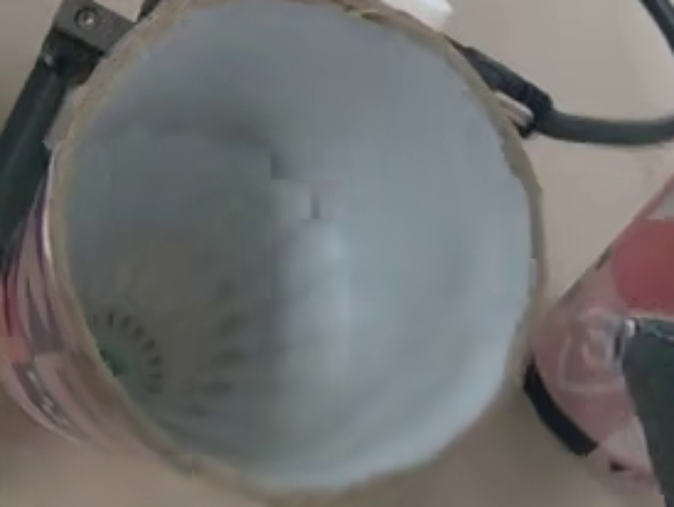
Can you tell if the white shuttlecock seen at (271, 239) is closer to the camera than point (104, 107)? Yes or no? No.
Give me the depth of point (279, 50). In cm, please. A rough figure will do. Roughly 16 cm.
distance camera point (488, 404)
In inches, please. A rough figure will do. Roughly 6 in.
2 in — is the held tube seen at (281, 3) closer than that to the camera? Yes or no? No.
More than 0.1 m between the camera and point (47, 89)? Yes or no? Yes.
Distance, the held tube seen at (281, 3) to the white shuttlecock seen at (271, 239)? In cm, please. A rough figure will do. Roughly 6 cm.
